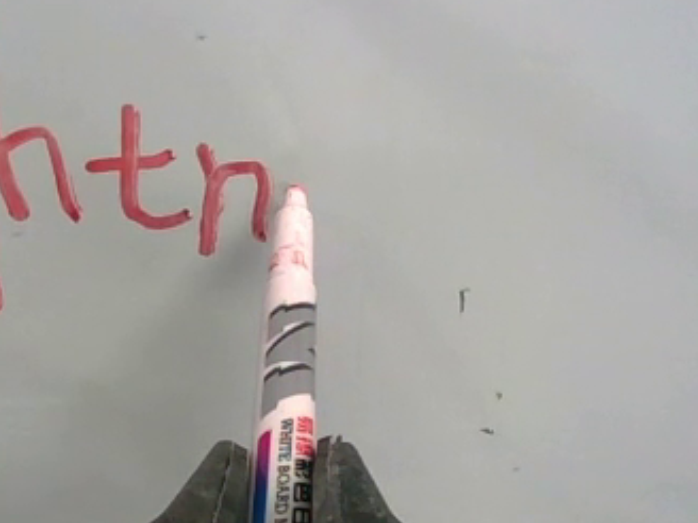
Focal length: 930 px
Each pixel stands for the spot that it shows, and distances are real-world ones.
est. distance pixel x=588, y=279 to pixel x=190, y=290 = 9.6 centimetres
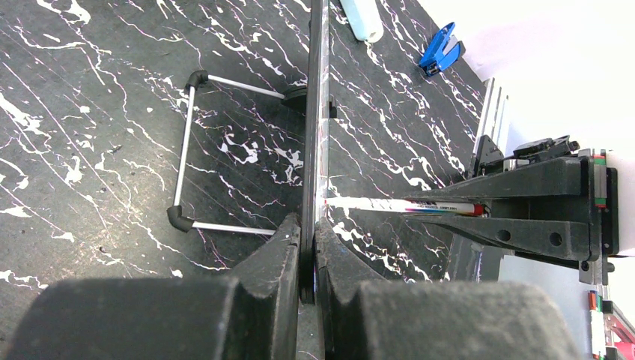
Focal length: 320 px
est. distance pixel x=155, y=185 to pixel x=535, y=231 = 28.3 centimetres
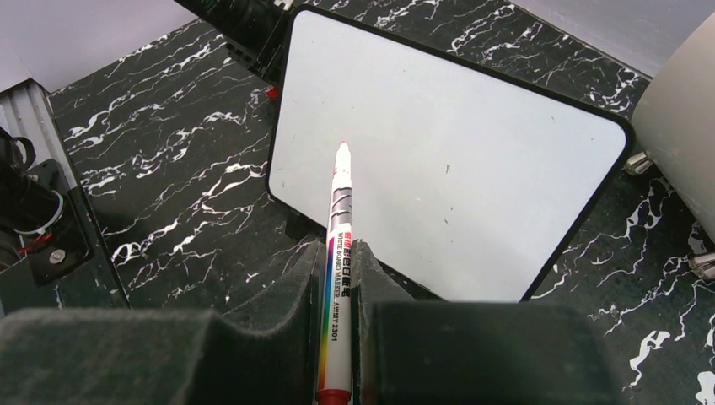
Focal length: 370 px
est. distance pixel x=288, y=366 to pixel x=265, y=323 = 1.0 centimetres
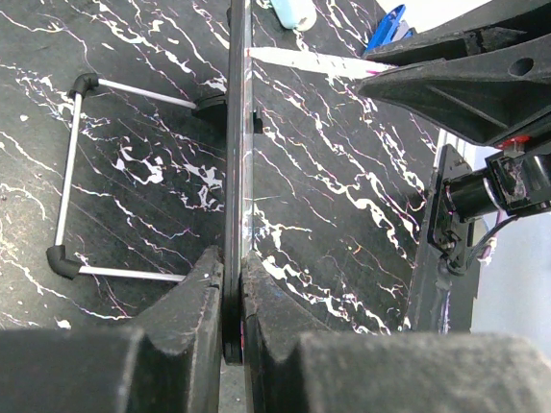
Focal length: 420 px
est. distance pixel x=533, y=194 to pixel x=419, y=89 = 36.6 centimetres
